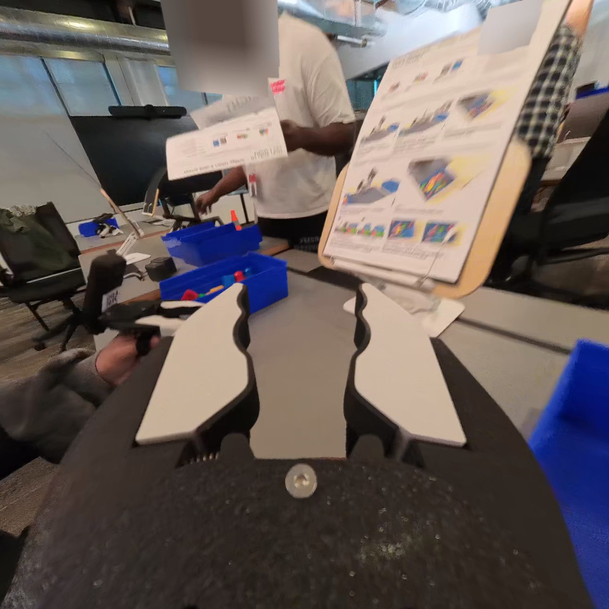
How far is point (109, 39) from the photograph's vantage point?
10.632 feet

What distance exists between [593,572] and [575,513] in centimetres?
4.4

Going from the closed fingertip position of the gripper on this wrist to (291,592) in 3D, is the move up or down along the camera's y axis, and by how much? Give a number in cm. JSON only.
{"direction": "down", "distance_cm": 5.2}

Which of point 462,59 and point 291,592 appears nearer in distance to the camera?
point 291,592

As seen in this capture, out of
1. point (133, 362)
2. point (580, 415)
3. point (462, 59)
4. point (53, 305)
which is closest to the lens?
point (580, 415)

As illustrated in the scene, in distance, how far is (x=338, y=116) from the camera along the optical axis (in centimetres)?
85.4

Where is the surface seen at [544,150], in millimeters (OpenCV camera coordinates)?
(1235, -793, 1313)

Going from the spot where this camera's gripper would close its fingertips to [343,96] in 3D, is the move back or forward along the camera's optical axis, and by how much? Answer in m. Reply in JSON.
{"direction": "forward", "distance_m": 0.702}

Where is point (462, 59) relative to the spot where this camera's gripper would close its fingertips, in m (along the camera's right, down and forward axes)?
(0.264, -0.399, 0.283)

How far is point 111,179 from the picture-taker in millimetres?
3218

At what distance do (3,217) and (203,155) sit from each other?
2.38 m

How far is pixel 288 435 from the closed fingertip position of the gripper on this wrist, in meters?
0.28

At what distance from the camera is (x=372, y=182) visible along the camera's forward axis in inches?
19.91

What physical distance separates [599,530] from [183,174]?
90.5 centimetres

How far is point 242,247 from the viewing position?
104.0cm

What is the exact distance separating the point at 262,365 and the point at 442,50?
65.8 centimetres

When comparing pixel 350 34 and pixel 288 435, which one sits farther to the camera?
pixel 350 34

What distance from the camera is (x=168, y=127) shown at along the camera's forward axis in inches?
136.10

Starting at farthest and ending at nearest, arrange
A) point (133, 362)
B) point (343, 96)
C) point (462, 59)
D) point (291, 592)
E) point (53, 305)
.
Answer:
1. point (53, 305)
2. point (343, 96)
3. point (462, 59)
4. point (133, 362)
5. point (291, 592)

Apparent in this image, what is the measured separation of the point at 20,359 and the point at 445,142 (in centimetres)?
307.6

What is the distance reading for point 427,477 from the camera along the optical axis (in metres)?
0.05

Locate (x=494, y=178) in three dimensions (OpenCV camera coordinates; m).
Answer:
(0.267, -0.178, 0.360)

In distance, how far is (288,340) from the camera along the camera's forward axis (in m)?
0.54

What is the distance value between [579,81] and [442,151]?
634.2cm

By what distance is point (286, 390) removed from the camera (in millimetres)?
420

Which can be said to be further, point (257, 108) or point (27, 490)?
point (27, 490)

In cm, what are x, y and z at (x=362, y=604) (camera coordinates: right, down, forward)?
(0.8, 4.3, 3.6)
